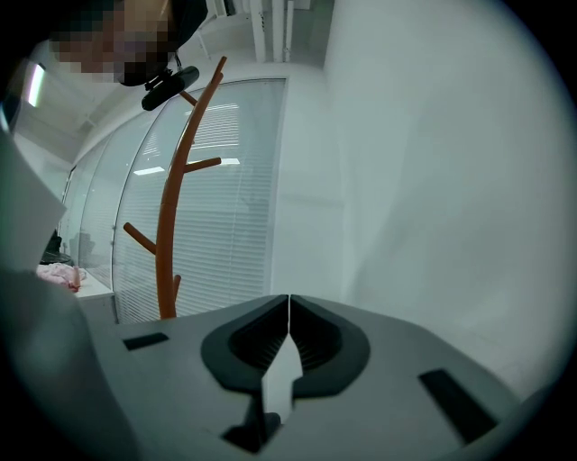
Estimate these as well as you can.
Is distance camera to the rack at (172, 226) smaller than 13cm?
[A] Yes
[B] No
B
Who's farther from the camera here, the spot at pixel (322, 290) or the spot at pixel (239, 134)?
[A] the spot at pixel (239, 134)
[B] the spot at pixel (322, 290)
A
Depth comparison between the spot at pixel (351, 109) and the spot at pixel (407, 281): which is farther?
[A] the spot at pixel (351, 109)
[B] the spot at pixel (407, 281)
A
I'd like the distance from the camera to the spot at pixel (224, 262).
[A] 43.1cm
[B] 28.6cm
A
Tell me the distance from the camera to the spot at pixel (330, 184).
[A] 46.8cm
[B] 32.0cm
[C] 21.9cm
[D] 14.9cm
A
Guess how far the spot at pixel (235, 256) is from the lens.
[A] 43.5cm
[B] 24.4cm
A
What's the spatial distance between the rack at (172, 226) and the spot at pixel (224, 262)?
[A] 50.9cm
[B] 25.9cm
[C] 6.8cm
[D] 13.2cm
B
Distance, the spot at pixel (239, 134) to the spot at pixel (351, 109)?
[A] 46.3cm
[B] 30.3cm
A
